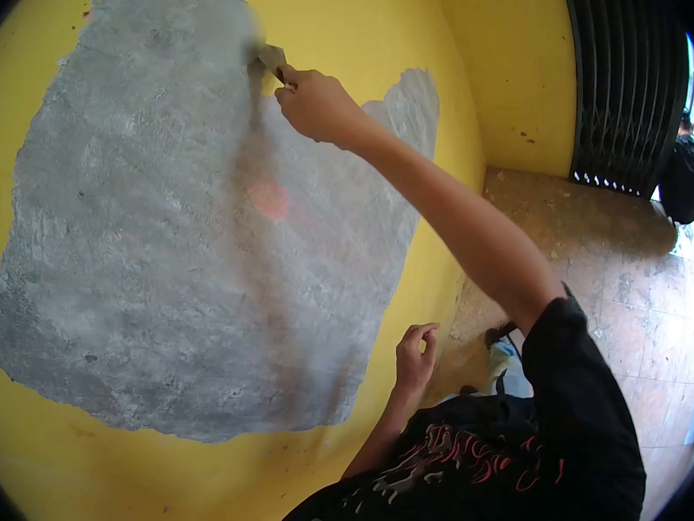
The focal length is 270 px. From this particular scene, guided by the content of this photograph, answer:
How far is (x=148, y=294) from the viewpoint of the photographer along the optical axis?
0.738ft

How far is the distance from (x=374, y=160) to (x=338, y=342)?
39.7 centimetres

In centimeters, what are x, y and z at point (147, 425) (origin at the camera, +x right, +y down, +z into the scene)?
(-25.1, 21.2, 21.8)

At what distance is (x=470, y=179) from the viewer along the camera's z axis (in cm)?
173.2

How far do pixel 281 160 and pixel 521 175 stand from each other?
1829 millimetres

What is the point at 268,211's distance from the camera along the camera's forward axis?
341mm

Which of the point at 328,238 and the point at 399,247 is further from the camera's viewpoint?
the point at 399,247

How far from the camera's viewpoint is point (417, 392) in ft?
1.37

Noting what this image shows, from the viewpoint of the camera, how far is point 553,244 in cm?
131.1

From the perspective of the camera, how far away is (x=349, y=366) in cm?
58.7

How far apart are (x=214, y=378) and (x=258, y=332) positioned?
0.312 feet

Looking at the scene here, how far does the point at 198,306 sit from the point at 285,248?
0.15 metres

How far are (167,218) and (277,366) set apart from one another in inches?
11.30

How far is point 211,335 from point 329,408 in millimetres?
381

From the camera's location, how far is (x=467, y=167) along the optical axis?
1.70 metres

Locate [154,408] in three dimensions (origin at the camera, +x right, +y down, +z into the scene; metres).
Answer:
(-0.239, 0.187, 0.230)

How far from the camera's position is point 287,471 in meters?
0.46

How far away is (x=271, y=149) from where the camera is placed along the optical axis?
12.79 inches

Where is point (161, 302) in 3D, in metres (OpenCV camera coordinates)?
(-0.203, 0.048, 0.238)

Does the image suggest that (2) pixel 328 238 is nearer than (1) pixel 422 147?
Yes
